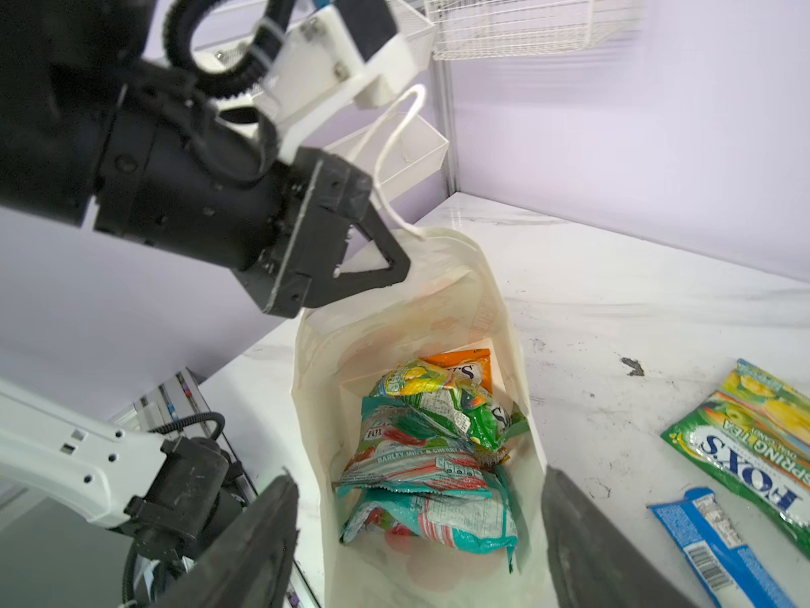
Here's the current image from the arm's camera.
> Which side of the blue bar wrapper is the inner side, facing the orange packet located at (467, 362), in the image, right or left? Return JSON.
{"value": "left"}
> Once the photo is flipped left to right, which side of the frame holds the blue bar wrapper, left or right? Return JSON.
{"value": "left"}
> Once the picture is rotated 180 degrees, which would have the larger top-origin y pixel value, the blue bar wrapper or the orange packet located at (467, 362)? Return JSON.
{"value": "the orange packet"}
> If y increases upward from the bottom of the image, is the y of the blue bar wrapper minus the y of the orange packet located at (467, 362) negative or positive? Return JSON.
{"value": "negative"}
